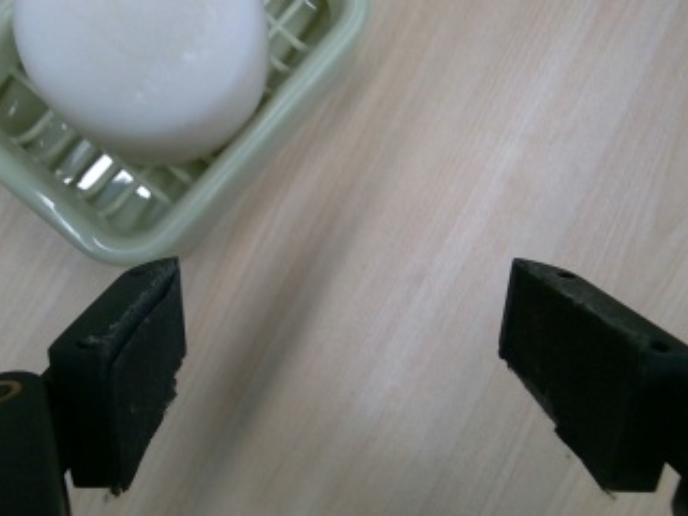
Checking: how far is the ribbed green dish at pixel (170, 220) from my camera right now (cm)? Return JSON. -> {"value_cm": 13.4}
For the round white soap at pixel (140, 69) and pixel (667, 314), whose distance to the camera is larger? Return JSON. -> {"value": "pixel (667, 314)"}
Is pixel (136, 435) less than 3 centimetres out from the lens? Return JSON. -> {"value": false}
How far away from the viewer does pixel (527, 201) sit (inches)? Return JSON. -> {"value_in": 7.3}
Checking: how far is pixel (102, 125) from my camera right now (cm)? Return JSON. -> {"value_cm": 11.3}
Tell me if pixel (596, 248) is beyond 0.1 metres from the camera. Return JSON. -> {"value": true}
